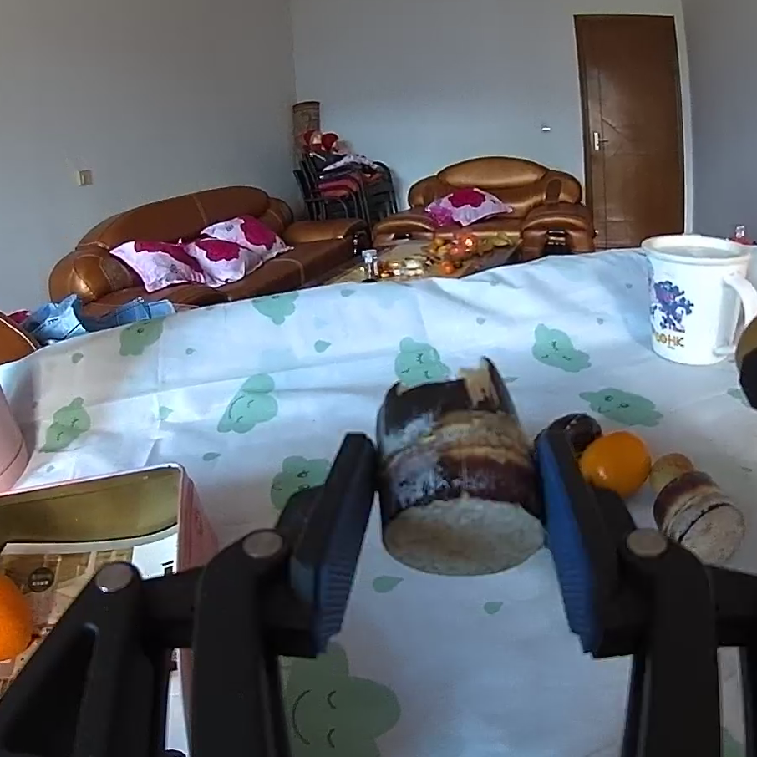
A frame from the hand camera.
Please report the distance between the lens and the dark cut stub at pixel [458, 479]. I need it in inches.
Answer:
3.9 inches
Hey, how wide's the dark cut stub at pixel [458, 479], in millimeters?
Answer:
34 millimeters
